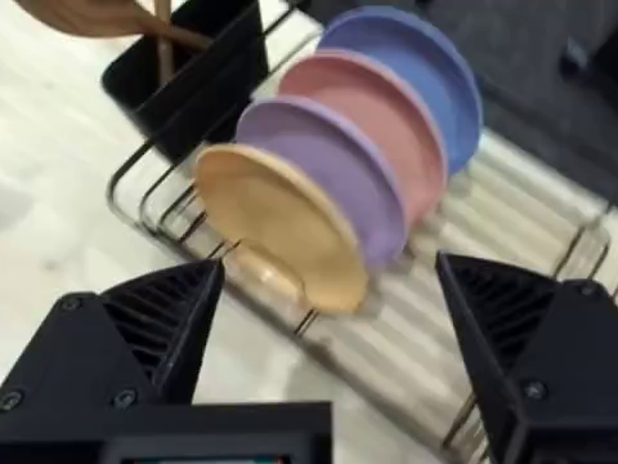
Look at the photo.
Operator: How far does the camera sit from the purple plate at pixel (339, 163)? Round it. Say it as you would aloud.
Robot: Fifteen inches.
Operator: How far does the camera sit from the orange plate at pixel (281, 232)? Round it. Say it as you would aloud.
Robot: Sixteen inches.
Operator: How far does the camera sit from the blue plate at pixel (424, 58)? Round it. Say it as you would aloud.
Robot: Sixteen inches.
Operator: How far does the camera sit from the point at (21, 19)? Round it. Say it as you would aloud.
Robot: Twenty-two inches.
Operator: How far does the camera sit from the point at (135, 227)? Round it. Say it as you would aloud.
Robot: Nineteen inches.
Operator: How far does the camera sit from the point at (296, 101)? Round it. Say it as you would aloud.
Robot: Fourteen inches.
Operator: From this vantage point, how far off is the salmon-pink plate at pixel (394, 115)? Round it. Say it as you would aloud.
Robot: Fifteen inches.
Operator: Tell me the distance between the purple plate at pixel (339, 163) and the orange plate at pixel (281, 232). Round it. Say it as you would aloud.
Robot: Three inches.
